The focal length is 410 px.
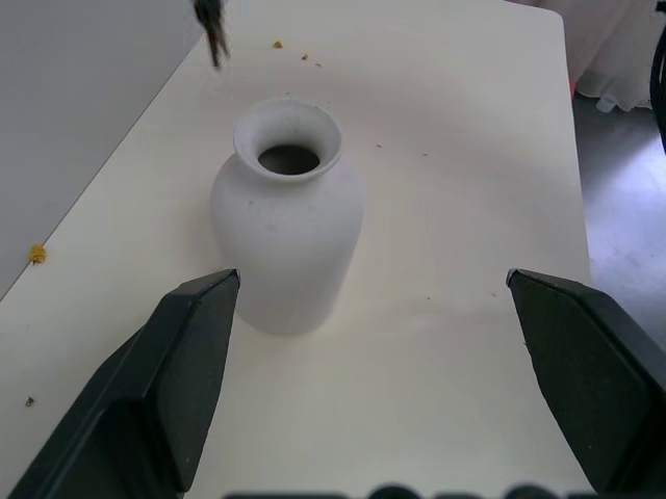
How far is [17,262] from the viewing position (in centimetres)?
29.5

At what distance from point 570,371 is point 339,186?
142 millimetres

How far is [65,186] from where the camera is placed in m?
0.33

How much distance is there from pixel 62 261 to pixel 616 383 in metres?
0.34

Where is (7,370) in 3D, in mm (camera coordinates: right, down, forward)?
(-208, 77, 258)

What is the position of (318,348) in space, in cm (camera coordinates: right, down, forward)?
(-1.0, 6.8, 28.2)

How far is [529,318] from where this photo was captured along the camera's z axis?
0.309 feet

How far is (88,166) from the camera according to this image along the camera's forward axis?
34.2 cm

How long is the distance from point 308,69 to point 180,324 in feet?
1.34

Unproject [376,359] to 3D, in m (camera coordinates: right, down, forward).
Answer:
(0.029, 0.075, 0.282)

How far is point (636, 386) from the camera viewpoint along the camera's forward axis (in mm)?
62

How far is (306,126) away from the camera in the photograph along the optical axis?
18.5cm

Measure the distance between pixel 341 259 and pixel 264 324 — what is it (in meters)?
0.08

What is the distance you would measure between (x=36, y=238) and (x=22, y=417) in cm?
13.1

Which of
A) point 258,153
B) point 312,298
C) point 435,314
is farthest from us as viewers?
point 435,314

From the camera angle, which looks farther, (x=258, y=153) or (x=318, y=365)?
(x=318, y=365)

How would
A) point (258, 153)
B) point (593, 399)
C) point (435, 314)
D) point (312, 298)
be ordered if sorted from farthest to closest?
point (435, 314) > point (312, 298) > point (258, 153) > point (593, 399)

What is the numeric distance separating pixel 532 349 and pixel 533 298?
1.2 centimetres

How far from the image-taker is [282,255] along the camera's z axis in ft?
0.62

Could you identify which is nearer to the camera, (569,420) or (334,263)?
(569,420)

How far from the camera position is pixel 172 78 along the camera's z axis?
15.79 inches

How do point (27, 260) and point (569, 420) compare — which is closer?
point (569, 420)

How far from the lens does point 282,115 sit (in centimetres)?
18.5
